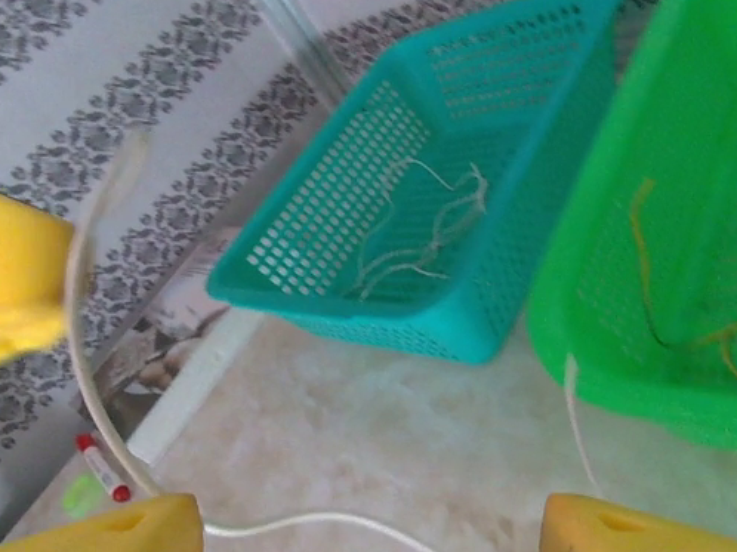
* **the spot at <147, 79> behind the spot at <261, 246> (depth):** 198 millimetres
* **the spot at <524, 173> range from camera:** 345 millimetres
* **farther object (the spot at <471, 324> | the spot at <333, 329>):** the spot at <333, 329>
